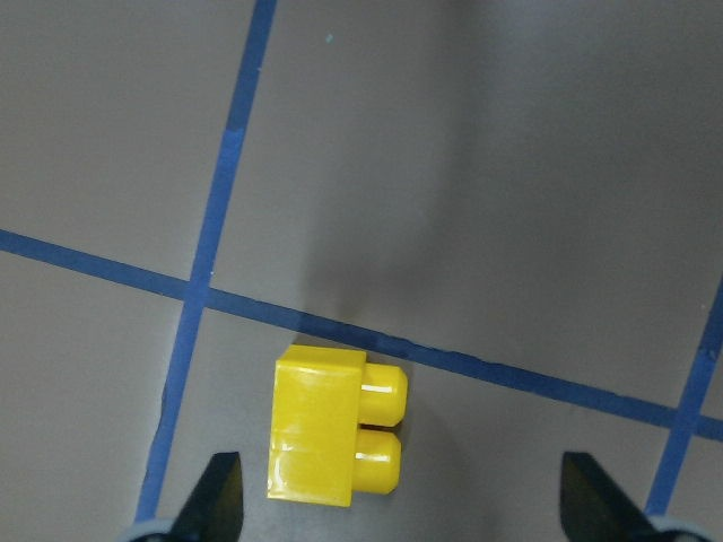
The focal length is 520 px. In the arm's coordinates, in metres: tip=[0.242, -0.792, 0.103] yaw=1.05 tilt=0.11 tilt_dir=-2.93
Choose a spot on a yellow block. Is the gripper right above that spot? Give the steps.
Yellow block: pixel (330, 392)
Spot straight below the gripper: (406, 400)
Offset right in the picture ≈ -0.032 m
Offset up in the picture ≈ 0.005 m
Picture right, in the arm's axes = (cos(yaw), sin(yaw)) = (cos(1.05), sin(1.05)) = (0.498, 0.867)
Picture up, in the arm's axes = (-sin(yaw), cos(yaw)) = (-0.867, 0.498)
Move = offset right · picture right + offset up · picture up = -0.032 · (0.498, 0.867) + 0.005 · (-0.867, 0.498) = (-0.020, -0.025) m
New position = tip + move = (0.242, -0.792) + (-0.020, -0.025) = (0.222, -0.817) m
Distance to move = √((-0.020)² + (-0.025)²) = 0.032 m
Lined up (within 0.02 m)? 0.032 ≥ 0.02, so no
